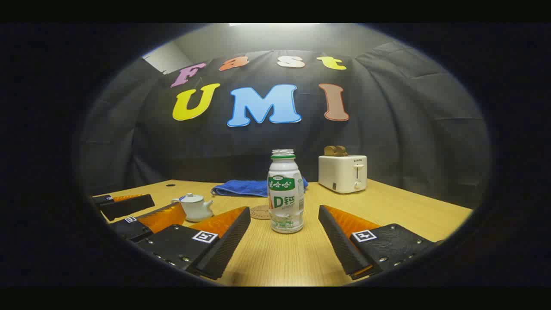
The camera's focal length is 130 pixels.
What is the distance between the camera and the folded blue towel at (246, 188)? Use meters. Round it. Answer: That's 0.47m.
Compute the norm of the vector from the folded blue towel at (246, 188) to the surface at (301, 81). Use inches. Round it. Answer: I'd say 26in.
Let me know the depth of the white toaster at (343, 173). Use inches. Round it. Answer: Estimated at 16in.
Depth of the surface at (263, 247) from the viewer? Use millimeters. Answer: Somewhere near 173mm.
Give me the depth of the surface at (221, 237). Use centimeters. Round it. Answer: It's 8cm away.
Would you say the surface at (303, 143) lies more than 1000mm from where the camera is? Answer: No
